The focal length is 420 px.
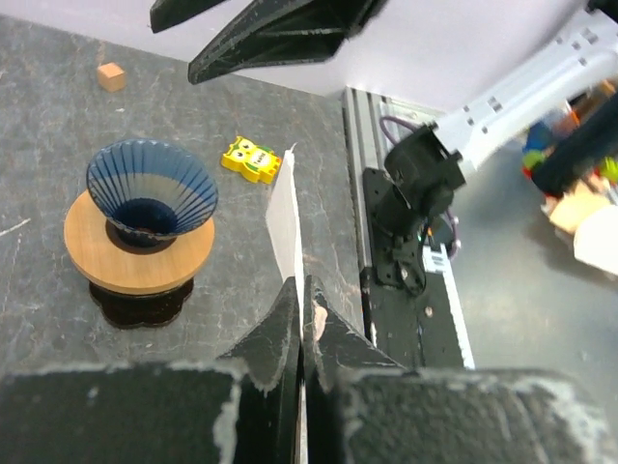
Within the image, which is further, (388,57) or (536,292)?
(388,57)

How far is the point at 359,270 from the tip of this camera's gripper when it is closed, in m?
0.387

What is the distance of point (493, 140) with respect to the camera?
44.2cm

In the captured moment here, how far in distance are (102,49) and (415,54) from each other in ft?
1.637

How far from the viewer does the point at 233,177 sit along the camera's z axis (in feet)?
1.796

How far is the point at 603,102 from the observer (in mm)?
639

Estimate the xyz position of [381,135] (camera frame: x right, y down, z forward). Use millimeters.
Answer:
(122, -161, 699)

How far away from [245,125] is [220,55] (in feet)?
1.445

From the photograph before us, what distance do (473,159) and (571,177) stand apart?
375 millimetres

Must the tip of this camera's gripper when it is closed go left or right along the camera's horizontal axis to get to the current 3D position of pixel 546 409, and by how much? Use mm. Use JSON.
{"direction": "right", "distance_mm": 20}

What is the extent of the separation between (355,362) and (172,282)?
283mm

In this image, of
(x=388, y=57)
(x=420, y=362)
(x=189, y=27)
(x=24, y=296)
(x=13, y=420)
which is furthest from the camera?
(x=388, y=57)

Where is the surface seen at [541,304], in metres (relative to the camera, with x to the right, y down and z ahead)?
(0.324, 0.100, 0.580)

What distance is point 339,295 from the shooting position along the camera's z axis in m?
0.488

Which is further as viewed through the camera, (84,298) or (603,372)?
(603,372)

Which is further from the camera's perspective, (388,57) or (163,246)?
(388,57)

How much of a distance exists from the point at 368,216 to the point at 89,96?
0.407m

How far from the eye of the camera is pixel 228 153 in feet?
1.791

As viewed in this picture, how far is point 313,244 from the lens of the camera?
0.521 metres

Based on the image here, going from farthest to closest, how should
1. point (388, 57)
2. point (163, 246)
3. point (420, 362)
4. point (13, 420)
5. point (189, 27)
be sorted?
1. point (388, 57)
2. point (189, 27)
3. point (420, 362)
4. point (163, 246)
5. point (13, 420)

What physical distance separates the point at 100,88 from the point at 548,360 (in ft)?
2.267

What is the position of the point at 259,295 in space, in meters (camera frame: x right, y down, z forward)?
(-0.054, 0.069, 0.457)

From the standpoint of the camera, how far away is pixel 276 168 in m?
0.557

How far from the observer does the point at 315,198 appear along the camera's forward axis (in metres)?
0.571

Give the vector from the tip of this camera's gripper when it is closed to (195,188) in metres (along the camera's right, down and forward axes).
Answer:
(-0.093, -0.056, 0.200)

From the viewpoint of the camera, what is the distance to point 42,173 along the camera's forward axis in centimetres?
46.5

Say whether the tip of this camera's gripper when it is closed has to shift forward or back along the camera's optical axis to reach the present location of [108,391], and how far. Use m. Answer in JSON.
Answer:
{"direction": "back", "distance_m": 0.116}
